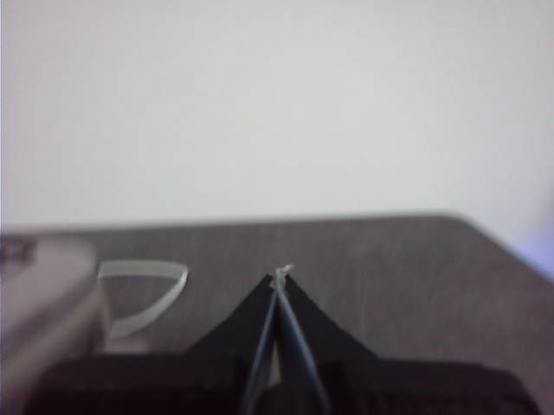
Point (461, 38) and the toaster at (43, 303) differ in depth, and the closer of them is the toaster at (43, 303).
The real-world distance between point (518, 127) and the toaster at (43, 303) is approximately 83.3cm.
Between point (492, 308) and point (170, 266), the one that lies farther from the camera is point (170, 266).
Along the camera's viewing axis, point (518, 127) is 76.5cm out.
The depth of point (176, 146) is 74.1cm.
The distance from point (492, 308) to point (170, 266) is 46.1cm.
